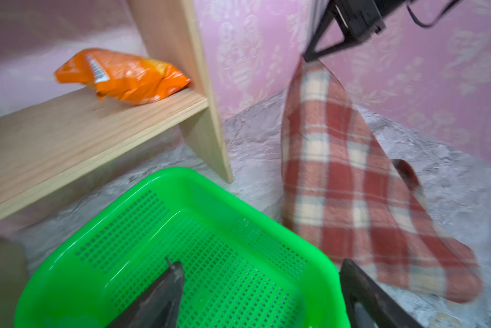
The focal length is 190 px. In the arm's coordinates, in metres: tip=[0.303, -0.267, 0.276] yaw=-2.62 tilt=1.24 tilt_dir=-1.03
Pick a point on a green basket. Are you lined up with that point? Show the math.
Green basket: pixel (262, 281)
Going straight down, the gripper lands at: (271, 325)
Gap right in the picture ≈ -0.014 m
Gap up in the picture ≈ 0.054 m
Picture right, in the arm's axes = (cos(yaw), sin(yaw)) = (cos(-2.62), sin(-2.62)) = (-0.867, -0.498)
Picture up, in the arm's axes = (-sin(yaw), cos(yaw)) = (0.498, -0.867)
Move = gap right × picture right + gap up × picture up = -0.014 × (-0.867, -0.498) + 0.054 × (0.498, -0.867) = (0.039, -0.040) m
New position = tip + move = (0.303, -0.267) + (0.039, -0.040) = (0.342, -0.307) m
Distance to move = √(0.039² + (-0.040)²) = 0.056 m
Lined up (within 0.02 m)? 0.056 ≥ 0.02, so no
